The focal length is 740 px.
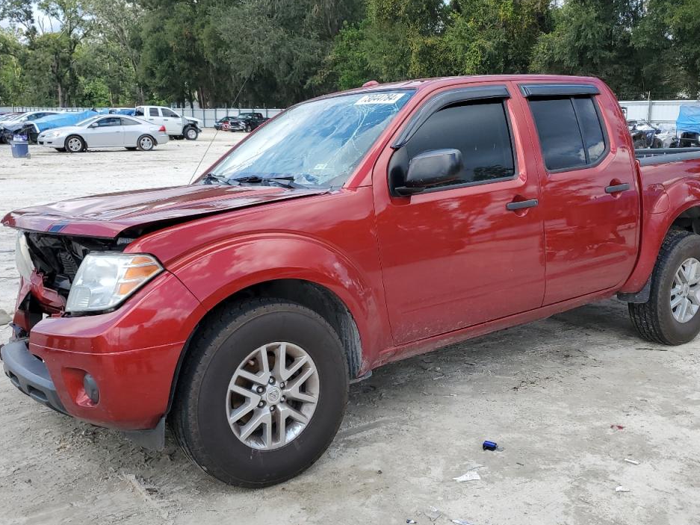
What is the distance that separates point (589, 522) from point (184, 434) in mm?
1733

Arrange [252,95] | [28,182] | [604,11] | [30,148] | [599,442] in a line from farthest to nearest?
[252,95] > [604,11] > [30,148] > [28,182] > [599,442]

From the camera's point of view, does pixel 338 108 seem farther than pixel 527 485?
Yes

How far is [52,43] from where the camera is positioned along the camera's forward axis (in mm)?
78166

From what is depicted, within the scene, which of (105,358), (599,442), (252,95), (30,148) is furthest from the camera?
(252,95)

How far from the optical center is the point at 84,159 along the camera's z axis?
25265 mm

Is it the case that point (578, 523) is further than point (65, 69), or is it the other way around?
point (65, 69)

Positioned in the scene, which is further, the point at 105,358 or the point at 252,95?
the point at 252,95

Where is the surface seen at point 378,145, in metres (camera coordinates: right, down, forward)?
(0.15, -0.59, 3.75)

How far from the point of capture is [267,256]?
3.22 meters

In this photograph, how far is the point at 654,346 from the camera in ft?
17.3

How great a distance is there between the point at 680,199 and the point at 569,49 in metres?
39.3

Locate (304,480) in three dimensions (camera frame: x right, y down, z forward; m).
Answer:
(-0.21, 1.02, 3.43)

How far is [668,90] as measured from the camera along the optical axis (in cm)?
4368

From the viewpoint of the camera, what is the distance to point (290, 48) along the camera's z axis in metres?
58.6

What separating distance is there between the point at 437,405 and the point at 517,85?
6.44 ft

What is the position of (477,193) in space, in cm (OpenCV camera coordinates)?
(69, -38, 400)

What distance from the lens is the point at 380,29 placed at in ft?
162

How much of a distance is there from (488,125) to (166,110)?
4012cm

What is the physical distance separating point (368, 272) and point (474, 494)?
1142mm

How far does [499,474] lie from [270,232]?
156 cm

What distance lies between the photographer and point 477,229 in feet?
13.0

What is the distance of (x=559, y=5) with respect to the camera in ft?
144
